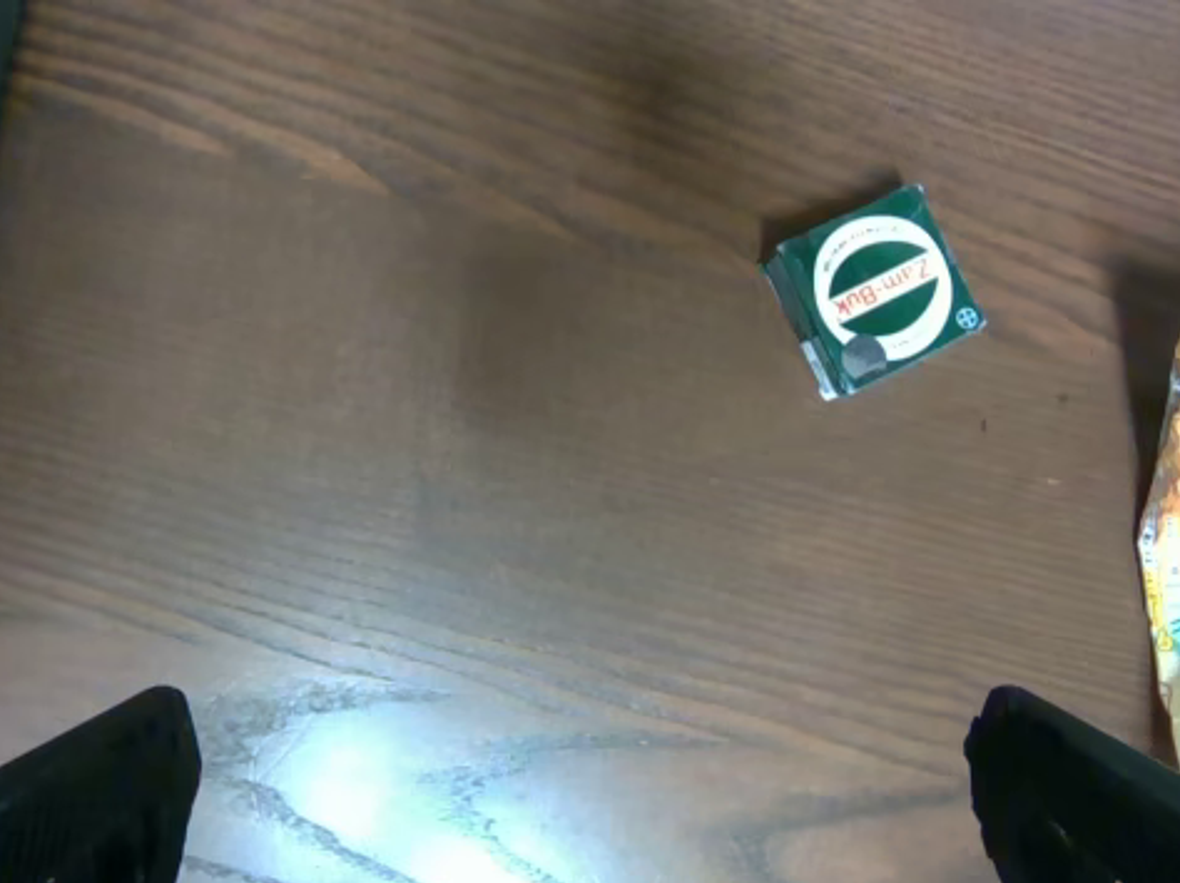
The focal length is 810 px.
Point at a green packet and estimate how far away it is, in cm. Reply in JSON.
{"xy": [872, 289], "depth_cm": 30.6}
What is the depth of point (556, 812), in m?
0.304
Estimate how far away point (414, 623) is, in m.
0.303
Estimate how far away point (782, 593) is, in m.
0.319
